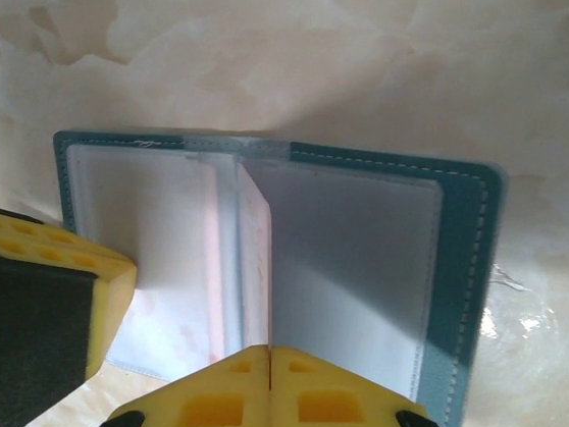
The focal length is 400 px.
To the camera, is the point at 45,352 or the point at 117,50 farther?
the point at 117,50

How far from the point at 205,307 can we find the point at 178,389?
0.08m

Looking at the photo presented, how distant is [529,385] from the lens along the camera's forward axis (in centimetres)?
12.6

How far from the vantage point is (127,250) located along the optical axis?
154 millimetres

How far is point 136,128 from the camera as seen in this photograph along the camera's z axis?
145 mm

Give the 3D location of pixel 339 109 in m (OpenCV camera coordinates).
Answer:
(0.016, -0.031, 0.121)

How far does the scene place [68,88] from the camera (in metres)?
0.15

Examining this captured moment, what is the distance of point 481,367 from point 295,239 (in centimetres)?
7.2

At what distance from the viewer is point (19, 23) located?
5.82 inches

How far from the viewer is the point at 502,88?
0.11 meters

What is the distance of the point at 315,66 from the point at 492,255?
7.6 centimetres

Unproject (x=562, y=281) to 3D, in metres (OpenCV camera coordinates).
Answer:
(0.078, 0.019, 0.115)

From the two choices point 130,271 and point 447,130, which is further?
point 130,271

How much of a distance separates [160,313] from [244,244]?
4.8 cm

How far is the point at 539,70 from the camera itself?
4.04 inches

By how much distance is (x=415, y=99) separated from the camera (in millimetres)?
113

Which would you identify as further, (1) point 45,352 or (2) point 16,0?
(2) point 16,0

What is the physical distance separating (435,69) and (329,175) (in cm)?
4.1

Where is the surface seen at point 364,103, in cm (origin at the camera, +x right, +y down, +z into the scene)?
(2.3, -3.2, 11.8)

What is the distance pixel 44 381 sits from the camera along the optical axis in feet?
0.36

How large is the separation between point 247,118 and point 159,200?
0.04 meters
